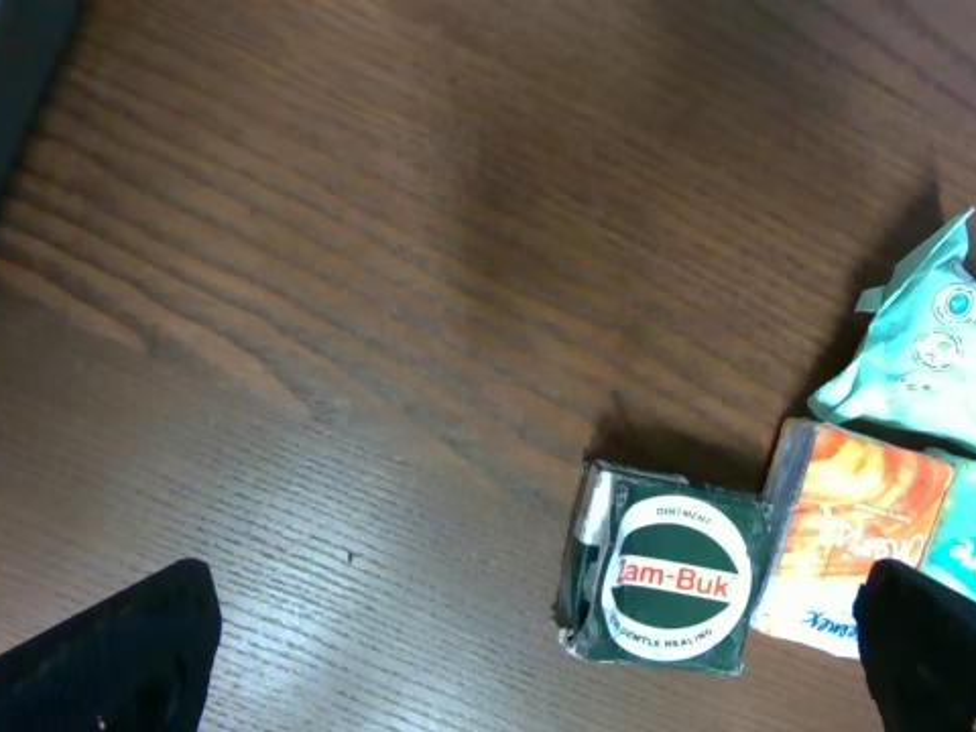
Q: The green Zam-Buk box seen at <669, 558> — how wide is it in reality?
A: 6.6cm
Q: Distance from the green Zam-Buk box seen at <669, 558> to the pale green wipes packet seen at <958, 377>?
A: 11.0cm
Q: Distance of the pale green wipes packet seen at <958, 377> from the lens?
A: 21.2cm
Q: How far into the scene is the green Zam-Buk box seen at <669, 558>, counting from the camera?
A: 21.4cm
